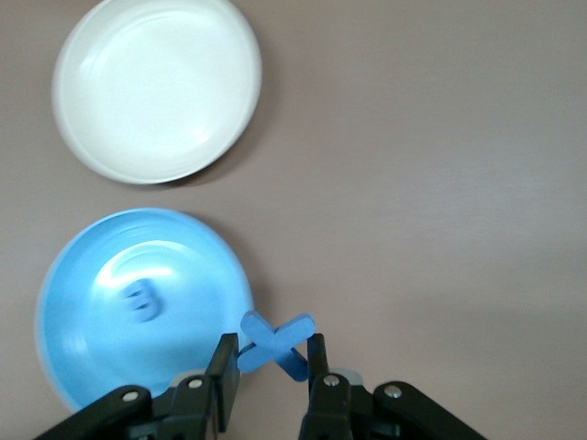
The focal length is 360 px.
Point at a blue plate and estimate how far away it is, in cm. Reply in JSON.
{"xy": [143, 292], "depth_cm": 33.7}
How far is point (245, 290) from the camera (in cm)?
32.0
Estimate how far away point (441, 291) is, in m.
0.315
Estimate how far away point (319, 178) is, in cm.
33.4
